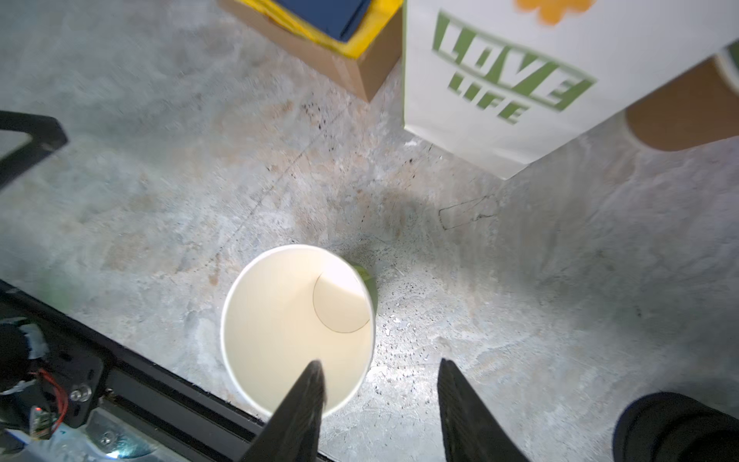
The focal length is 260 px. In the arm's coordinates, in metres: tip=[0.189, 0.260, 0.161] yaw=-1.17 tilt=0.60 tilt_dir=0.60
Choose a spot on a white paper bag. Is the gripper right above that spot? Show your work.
White paper bag: at (514, 77)
Going straight down, the gripper lands at: (399, 305)
Gap right in the image ≈ 0.064 m
Gap up in the image ≈ 0.122 m
Image right, in the arm's axes = (cos(yaw), sin(yaw)) = (cos(-1.17), sin(-1.17)) = (0.390, -0.921)
Image up, in the arm's axes = (-sin(yaw), cos(yaw)) = (0.921, 0.390)
Move = gap right * image right + gap up * image up = 0.064 * (0.390, -0.921) + 0.122 * (0.921, 0.390) = (0.137, -0.011) m
Target = tip + move = (0.189, 0.260) + (0.137, -0.011) = (0.326, 0.249) m
Length of the move = sqrt(0.137^2 + (-0.011)^2) = 0.137 m
Lined up (within 0.02 m)? 0.137 >= 0.02, so no
